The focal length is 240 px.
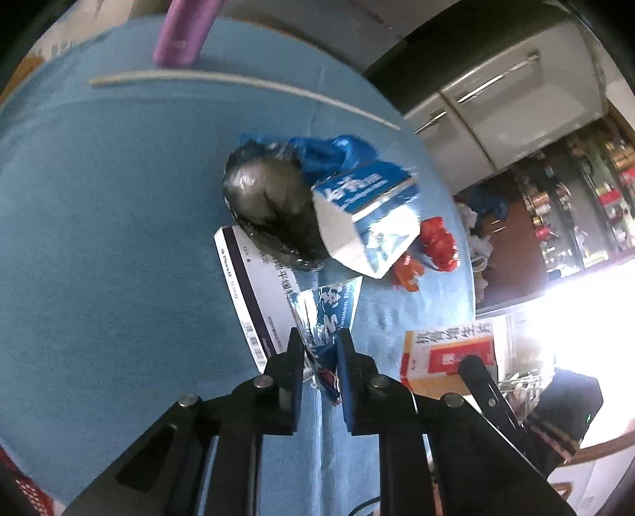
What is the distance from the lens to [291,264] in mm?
166

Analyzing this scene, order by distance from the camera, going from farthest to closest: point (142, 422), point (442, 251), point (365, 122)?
point (365, 122) > point (442, 251) > point (142, 422)

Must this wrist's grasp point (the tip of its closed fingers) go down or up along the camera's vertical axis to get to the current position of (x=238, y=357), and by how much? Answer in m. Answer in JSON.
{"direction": "down", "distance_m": 0.020}

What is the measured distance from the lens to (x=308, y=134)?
0.26m

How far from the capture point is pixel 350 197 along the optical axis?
143 millimetres

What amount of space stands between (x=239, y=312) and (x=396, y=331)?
16.6cm

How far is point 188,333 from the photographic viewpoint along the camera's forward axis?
0.428ft

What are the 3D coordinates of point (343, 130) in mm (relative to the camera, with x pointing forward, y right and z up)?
(310, 38, 207)

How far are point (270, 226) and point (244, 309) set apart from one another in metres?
0.06

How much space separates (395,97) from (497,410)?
1.09 metres

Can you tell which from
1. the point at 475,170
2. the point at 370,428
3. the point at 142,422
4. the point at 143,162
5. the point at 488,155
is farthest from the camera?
the point at 475,170

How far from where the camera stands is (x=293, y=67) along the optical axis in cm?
30.3

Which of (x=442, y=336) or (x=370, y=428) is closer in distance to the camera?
(x=370, y=428)

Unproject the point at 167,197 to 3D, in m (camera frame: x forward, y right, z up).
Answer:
(0.143, -0.106, 0.053)

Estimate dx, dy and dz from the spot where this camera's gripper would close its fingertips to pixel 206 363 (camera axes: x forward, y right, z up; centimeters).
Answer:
(0.1, -6.8, -2.1)

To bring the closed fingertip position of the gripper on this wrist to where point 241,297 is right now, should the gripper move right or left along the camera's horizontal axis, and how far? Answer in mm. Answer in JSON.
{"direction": "left", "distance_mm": 48}

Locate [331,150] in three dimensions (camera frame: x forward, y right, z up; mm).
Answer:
(181, 11, 99)

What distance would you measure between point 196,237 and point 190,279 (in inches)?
1.18

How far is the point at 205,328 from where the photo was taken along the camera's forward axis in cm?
13.8

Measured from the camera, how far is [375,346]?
0.718ft

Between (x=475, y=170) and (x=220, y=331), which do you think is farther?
(x=475, y=170)

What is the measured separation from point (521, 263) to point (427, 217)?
130.4 centimetres

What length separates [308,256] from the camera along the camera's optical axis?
0.548ft

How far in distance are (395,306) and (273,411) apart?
0.21m

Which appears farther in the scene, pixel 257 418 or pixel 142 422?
pixel 142 422

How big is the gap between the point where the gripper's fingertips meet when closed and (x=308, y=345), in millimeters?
16

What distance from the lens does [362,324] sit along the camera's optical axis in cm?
21.6
